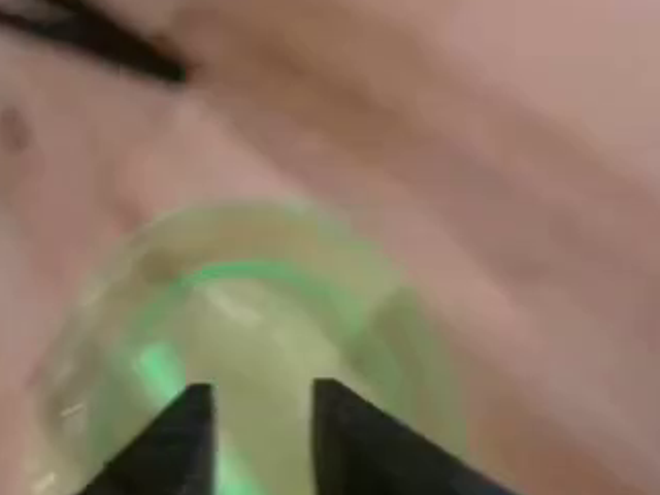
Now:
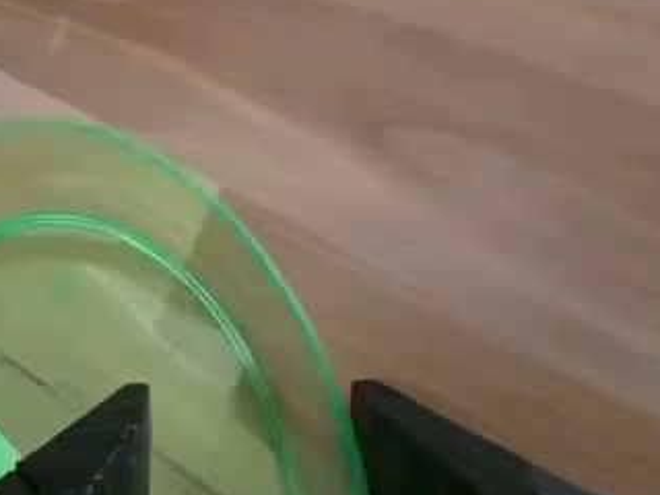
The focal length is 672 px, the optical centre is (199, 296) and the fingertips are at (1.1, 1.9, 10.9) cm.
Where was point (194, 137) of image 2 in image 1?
[396, 243]
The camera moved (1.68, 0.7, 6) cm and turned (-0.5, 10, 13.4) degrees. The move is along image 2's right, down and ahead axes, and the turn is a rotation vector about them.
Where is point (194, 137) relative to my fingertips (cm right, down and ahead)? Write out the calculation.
Match in image 1: (396, 243)
Lens distortion: small
With the camera's turn undone = (396, 243) rotated by (0.5, -10, -13.4) degrees = (257, 210)
Disparity in y = 210 - 137 = 73 px
Pixels from centre = 210 - 296 = -86 px
Depth = (focal length · move down - pixels from centre · move ahead) / disparity = (672 · 0.7 - (-86) · 6) / 73 = (470.4 - (-516)) / 73 = 986.4 / 73 = 13.5 cm
Right of the camera = (x - centre x) · depth / focal length = (194 - 199) · 13.5 / 672 = -0.1 cm
Down from the camera = (y - centre y) · depth / focal length = (137 - 296) · 13.5 / 672 = -3.2 cm
Offset = (right, down, depth) - fingertips = (-0.1, -3.2, 13.5) - (1.1, 1.9, 10.9) = (-1.2, -5.1, 2.6) cm
Is that point where the fingertips would close? no
